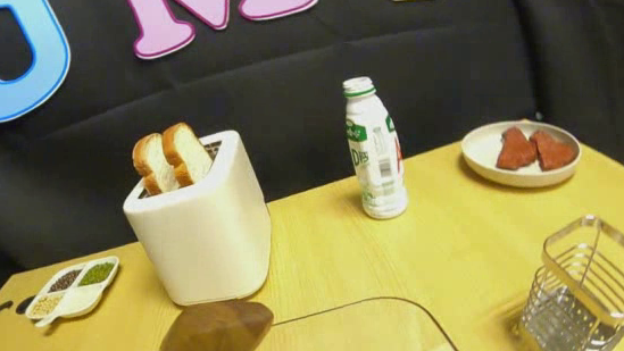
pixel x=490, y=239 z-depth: 40.0 cm.
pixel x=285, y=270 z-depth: 44.3 cm.
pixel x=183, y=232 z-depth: 35.4 cm.
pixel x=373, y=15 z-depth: 67.1 cm.
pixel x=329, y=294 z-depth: 38.2 cm.
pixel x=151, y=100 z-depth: 60.7 cm.
